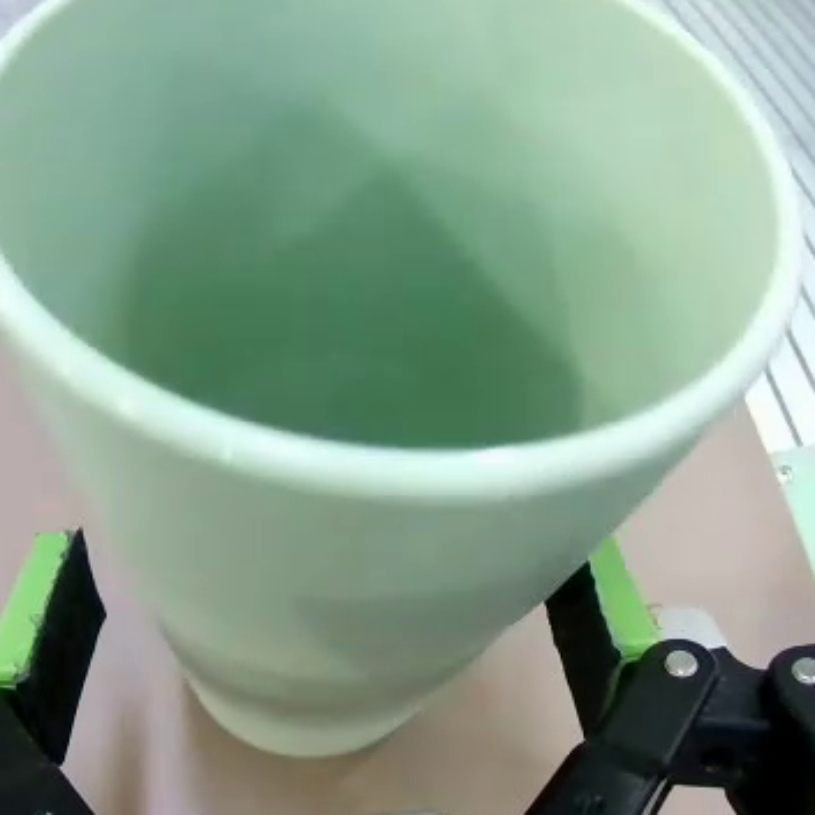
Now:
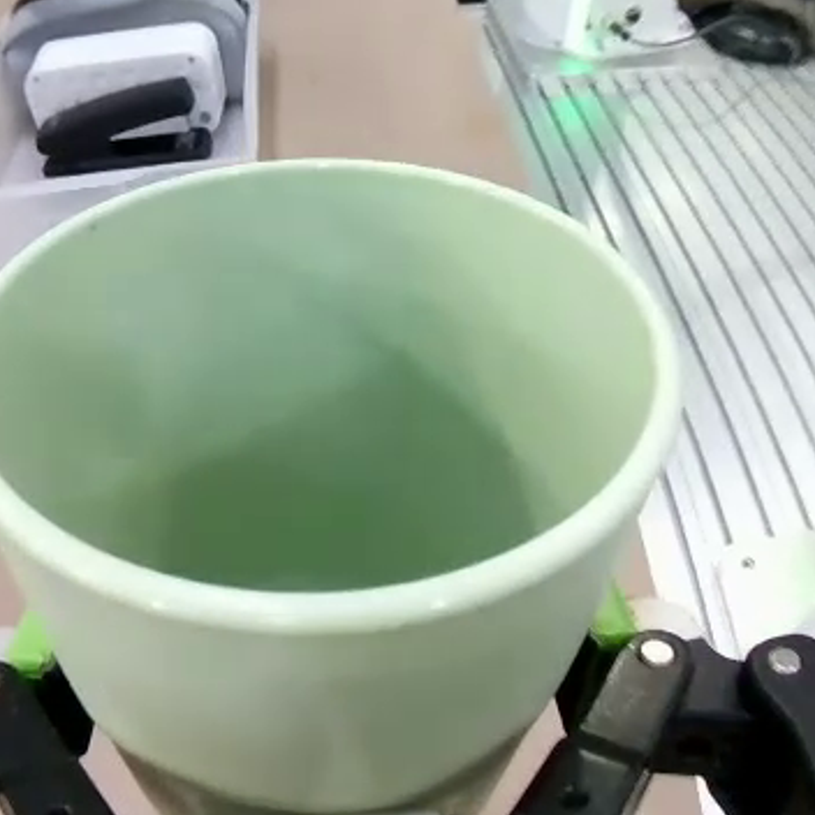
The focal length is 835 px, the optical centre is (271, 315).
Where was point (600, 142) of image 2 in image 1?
hidden
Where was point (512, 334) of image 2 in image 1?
moved
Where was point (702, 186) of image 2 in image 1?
hidden
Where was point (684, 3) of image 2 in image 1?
out of view
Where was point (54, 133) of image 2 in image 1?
out of view
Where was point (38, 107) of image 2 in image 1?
out of view
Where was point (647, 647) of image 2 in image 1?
on the gripper
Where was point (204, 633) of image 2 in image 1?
on the gripper
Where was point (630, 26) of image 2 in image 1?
out of view
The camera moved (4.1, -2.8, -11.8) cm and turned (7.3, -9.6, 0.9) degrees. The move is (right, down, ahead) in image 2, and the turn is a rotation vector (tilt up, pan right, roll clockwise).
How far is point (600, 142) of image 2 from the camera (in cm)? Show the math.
In image 1: hidden, so can't triangulate
Depth ~ 77.7 cm
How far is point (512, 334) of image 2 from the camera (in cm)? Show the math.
In image 1: it moved, so can't triangulate
Depth ~ 11.8 cm
